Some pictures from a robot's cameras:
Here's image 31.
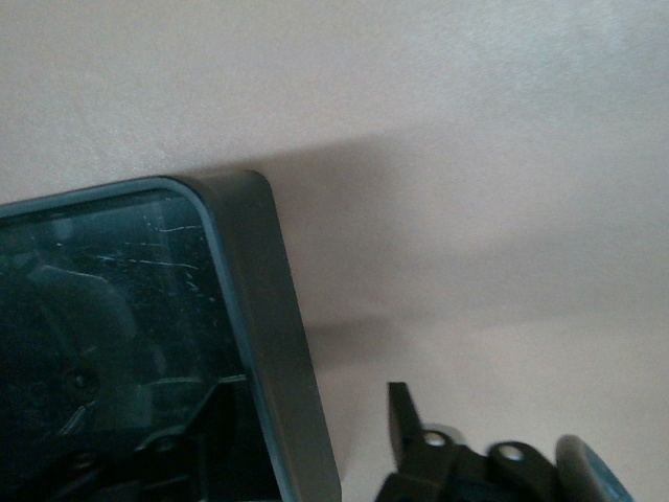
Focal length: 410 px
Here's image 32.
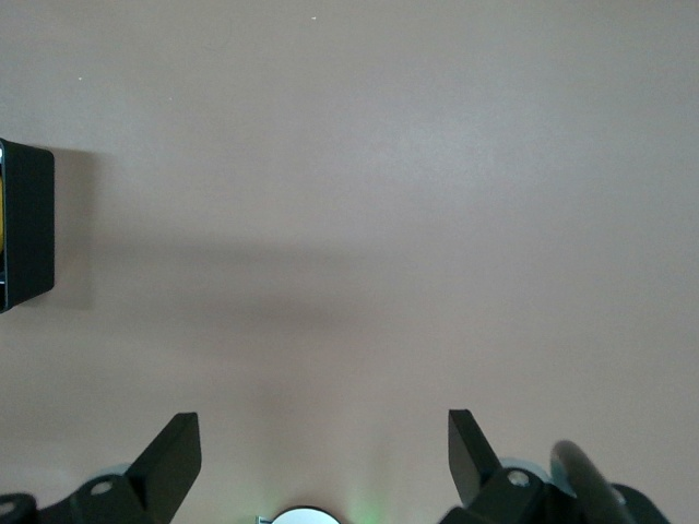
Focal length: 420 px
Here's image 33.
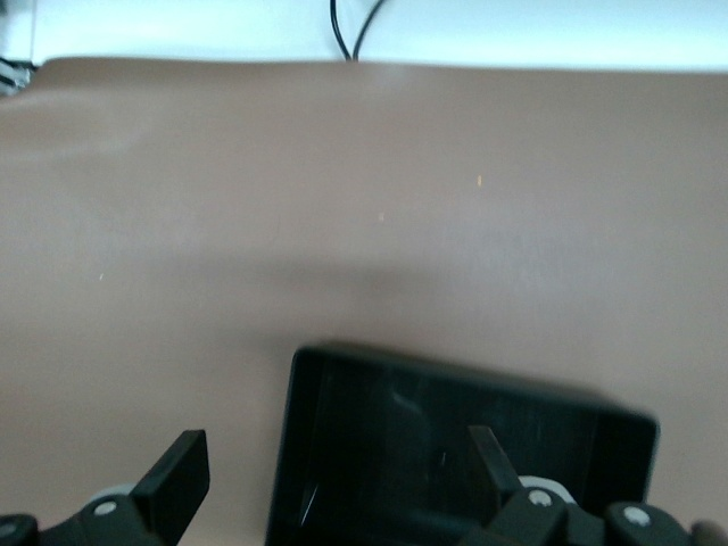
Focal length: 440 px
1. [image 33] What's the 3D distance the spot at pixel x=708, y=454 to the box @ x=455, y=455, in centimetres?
~25.4 centimeters
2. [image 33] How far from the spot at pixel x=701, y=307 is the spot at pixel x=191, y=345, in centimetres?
~56.4 centimeters
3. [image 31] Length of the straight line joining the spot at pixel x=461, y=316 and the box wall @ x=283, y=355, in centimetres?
~11.0 centimeters
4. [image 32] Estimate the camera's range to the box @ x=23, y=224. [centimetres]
~59.0 centimeters
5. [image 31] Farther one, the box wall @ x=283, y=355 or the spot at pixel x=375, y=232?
the spot at pixel x=375, y=232
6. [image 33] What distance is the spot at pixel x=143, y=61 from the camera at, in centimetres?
~54.3 centimeters
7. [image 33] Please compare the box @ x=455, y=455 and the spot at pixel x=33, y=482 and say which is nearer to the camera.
the box @ x=455, y=455
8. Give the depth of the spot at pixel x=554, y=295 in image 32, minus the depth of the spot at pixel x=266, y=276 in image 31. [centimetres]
49.1 centimeters
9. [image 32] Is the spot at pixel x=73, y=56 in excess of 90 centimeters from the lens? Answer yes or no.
no
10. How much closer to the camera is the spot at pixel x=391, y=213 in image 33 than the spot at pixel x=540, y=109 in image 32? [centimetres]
10.5 centimeters
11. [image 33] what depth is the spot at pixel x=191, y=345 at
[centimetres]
~53.3 centimeters
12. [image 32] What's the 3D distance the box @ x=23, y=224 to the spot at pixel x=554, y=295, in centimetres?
~78.1 centimeters
